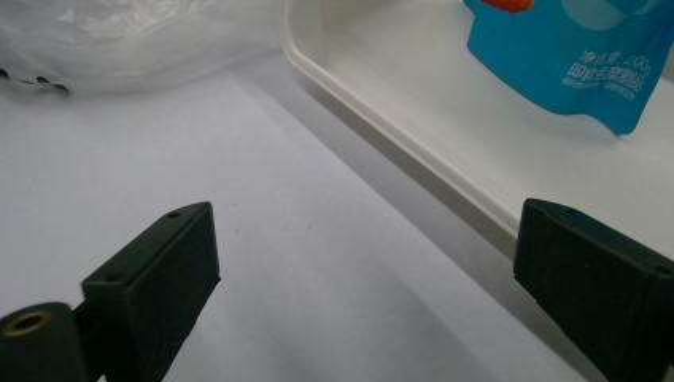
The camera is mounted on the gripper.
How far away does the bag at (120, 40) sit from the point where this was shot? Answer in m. Roughly 0.16 metres from the viewpoint.
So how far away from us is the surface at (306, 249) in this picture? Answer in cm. Its depth is about 14 centimetres.
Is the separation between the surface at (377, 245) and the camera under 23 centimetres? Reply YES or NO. YES
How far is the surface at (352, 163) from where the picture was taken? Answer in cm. It's 17 centimetres away.
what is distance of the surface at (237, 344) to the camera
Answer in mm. Looks like 118 millimetres.
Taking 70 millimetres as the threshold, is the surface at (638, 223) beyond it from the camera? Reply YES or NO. YES
